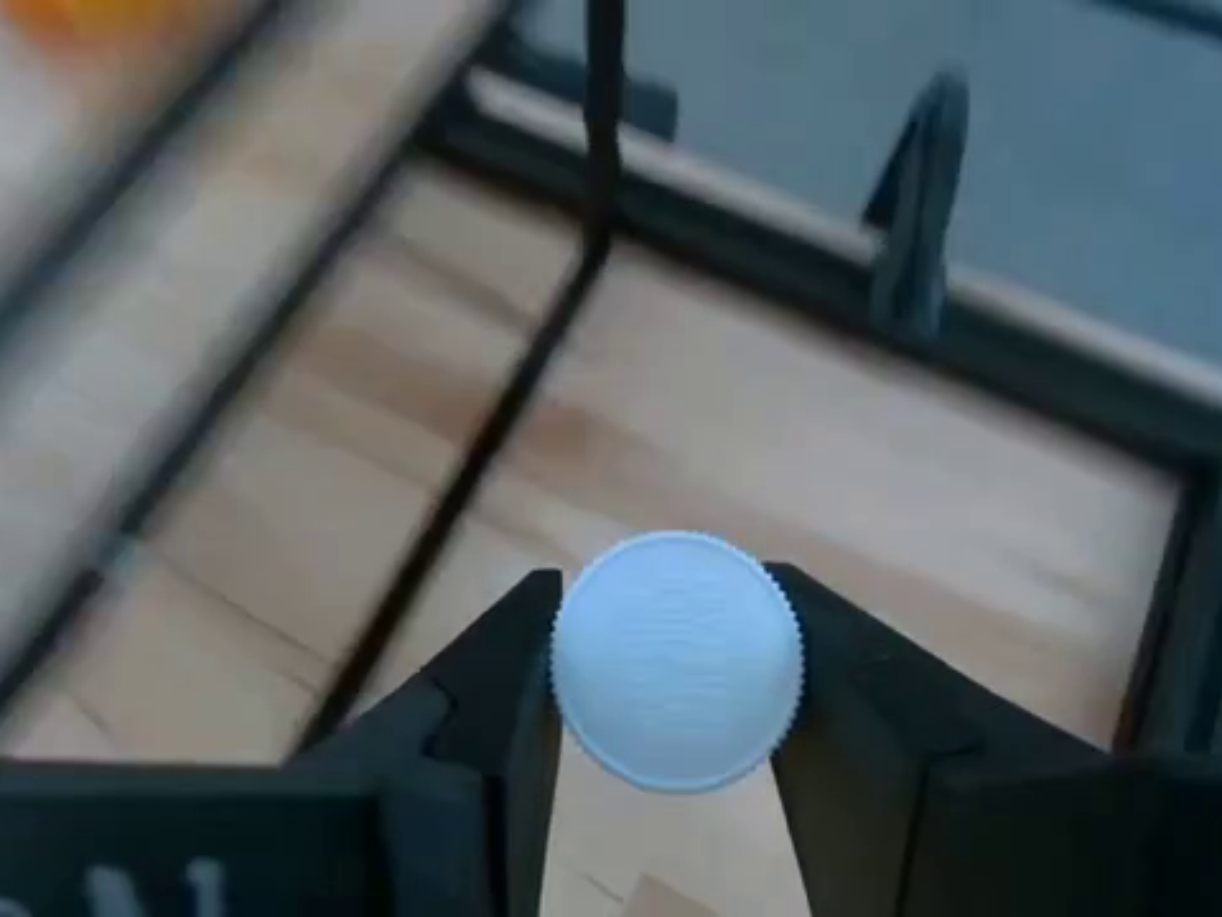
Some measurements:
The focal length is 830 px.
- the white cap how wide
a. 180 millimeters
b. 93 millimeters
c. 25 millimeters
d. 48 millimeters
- c. 25 millimeters
